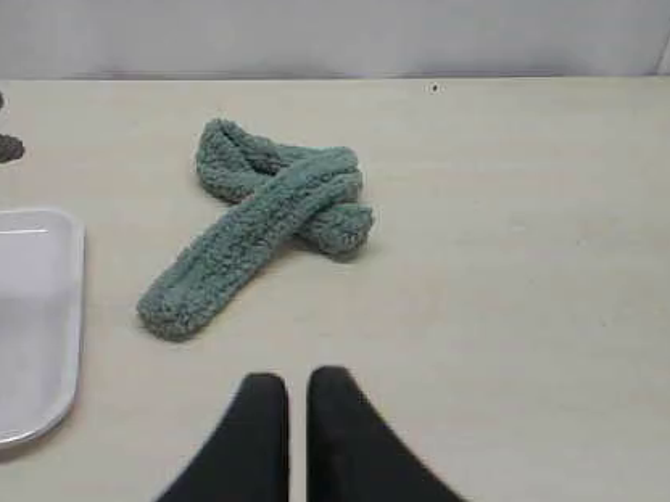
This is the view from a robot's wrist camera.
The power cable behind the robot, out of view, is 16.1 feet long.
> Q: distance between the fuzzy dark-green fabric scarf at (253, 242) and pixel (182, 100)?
The straight-line distance between the fuzzy dark-green fabric scarf at (253, 242) and pixel (182, 100) is 24.1 cm.
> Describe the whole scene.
A fuzzy grey-green strip of fabric lies folded over itself on a pale tabletop. Part of a white tray is visible at the left edge, with a small dark object above it. Two dark gripper fingers reach in from the bottom.
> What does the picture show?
A gripper's view of a pale table with a folded, fuzzy green strip of fabric and part of a white tray.
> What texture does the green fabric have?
Fuzzy
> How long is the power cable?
The power cable is 16.1 feet long.
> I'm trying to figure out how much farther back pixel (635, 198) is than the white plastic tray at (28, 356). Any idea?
Seen from the camera, pixel (635, 198) lies further off than the white plastic tray at (28, 356) by about 16.0 cm.
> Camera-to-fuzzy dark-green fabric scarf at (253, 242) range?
The camera is separated from the fuzzy dark-green fabric scarf at (253, 242) by 44.5 cm.
